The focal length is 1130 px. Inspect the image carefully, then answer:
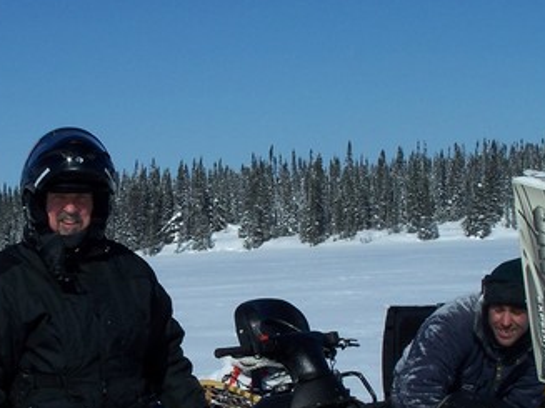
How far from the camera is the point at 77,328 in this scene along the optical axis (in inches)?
147

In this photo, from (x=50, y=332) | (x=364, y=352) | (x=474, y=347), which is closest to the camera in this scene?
(x=50, y=332)

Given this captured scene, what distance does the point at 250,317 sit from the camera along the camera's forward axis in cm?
561

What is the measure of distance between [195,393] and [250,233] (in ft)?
229

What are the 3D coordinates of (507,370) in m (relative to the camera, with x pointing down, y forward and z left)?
(0.75, 5.20, -1.05)

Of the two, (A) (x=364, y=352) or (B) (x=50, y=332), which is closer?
(B) (x=50, y=332)

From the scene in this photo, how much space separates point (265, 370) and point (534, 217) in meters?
2.86

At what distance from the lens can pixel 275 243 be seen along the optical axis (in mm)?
73497

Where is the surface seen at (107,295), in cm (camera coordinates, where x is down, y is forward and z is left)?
(31, 385, 57)

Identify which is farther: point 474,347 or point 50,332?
point 474,347

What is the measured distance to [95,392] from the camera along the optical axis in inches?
147

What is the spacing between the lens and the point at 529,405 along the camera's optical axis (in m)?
5.22

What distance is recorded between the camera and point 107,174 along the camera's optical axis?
400cm

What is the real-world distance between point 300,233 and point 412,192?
32.6 ft

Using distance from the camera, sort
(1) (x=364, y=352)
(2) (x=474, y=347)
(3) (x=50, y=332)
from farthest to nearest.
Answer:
(1) (x=364, y=352)
(2) (x=474, y=347)
(3) (x=50, y=332)

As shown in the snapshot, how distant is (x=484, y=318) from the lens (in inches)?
205

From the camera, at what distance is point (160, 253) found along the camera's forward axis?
230 ft

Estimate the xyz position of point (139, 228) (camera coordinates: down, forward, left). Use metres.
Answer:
(1.69, 77.18, 9.12)

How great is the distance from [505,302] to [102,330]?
6.77ft

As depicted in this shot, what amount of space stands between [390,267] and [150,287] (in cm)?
2953

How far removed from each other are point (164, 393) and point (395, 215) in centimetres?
7722

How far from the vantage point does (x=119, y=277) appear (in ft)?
12.9
